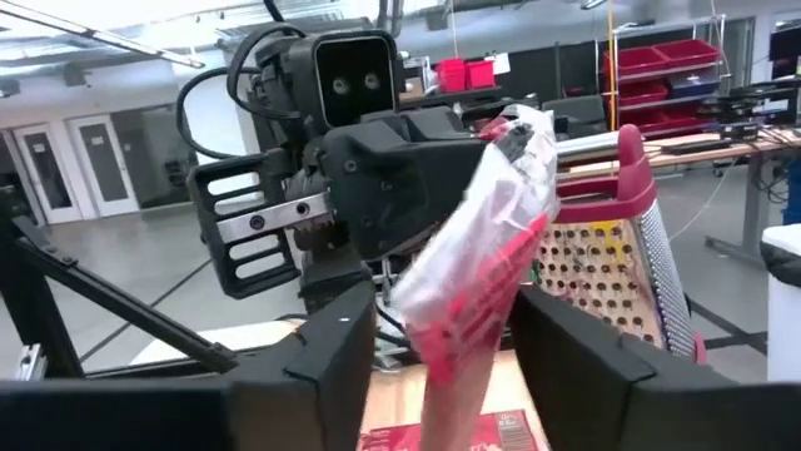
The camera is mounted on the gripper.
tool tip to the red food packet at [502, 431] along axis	8 inches
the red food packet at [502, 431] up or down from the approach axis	Down
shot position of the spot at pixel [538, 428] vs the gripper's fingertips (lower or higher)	Lower
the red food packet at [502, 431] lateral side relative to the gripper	Right
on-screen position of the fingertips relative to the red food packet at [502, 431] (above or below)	Above
